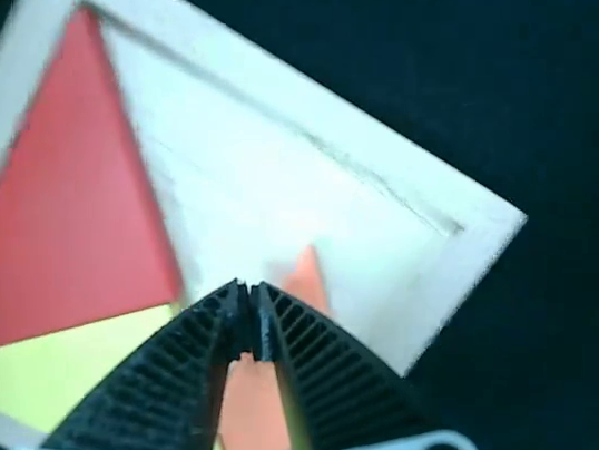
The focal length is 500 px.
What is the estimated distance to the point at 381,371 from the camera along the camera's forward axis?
0.321ft

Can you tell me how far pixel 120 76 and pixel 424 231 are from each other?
3.15 inches

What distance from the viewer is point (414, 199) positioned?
12.1 centimetres

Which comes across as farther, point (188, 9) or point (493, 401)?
point (493, 401)

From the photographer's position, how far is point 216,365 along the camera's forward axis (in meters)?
0.102

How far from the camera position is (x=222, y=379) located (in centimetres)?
10.5

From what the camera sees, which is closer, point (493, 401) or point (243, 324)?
point (243, 324)

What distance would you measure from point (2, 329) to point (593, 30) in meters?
0.158

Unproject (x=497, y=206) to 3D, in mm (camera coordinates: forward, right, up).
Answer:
(123, 47, 4)

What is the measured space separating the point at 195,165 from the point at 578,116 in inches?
3.57

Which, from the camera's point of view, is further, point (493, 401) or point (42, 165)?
point (493, 401)

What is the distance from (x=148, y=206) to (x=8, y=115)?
0.037 m

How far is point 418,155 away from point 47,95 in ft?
0.281

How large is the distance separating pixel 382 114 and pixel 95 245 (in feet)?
0.248

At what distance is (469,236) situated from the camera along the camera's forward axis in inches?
4.91

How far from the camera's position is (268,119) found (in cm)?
11.6

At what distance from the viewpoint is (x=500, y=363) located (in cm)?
13.6

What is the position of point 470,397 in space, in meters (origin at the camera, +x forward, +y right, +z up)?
(0.138, 0.046, -0.047)

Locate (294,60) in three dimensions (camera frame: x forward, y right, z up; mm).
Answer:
(118, -1, 38)

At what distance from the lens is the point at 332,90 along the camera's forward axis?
0.119m

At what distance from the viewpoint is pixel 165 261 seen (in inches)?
4.84
